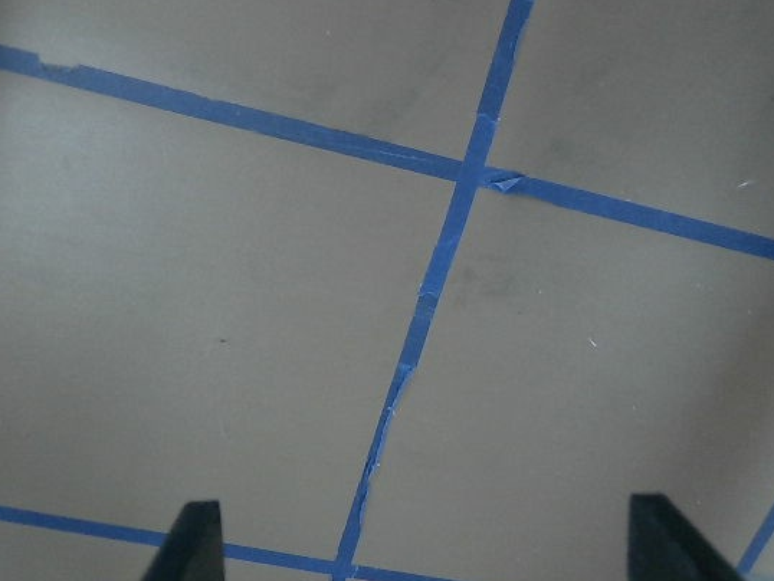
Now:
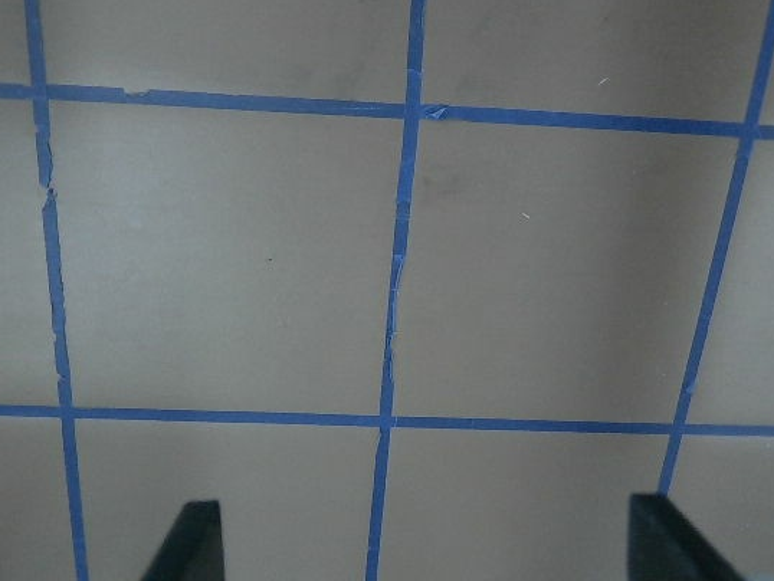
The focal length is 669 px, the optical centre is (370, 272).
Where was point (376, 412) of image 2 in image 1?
[331, 556]
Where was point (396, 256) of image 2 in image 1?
[402, 366]
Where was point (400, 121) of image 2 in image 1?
[450, 184]
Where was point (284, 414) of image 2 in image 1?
hidden
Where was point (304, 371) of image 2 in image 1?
[242, 493]
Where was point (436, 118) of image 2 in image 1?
[503, 190]
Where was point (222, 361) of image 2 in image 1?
[128, 463]
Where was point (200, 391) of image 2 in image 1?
[90, 497]
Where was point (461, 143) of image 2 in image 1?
[528, 230]
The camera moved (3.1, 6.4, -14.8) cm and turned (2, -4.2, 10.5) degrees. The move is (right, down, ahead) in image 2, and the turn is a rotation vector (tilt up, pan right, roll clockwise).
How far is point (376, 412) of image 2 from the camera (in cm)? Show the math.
Match in image 1: (331, 556)
Lens distortion: small
Without the rotation = (331, 556) rotated by (-2, 4.2, -10.5) degrees = (435, 582)
Parallax in y = 582 - 412 = 170 px
Pixels from centre = 582 - 272 = 310 px
Depth = (focal length * move down - pixels from centre * move ahead) / parallax = (669 * 6.4 - 310 * (-14.8)) / 170 = (4281.6 - (-4588)) / 170 = 8869.6 / 170 = 52.2 cm
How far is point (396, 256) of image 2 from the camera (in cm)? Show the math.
Match in image 1: (402, 366)
Lens distortion: small
Without the rotation = (402, 366) rotated by (-2, 4.2, -10.5) degrees = (470, 379)
Parallax in y = 379 - 256 = 123 px
Pixels from centre = 379 - 272 = 107 px
Depth = (focal length * move down - pixels from centre * move ahead) / parallax = (669 * 6.4 - 107 * (-14.8)) / 123 = (4281.6 - (-1583.6)) / 123 = 5865.2 / 123 = 47.7 cm
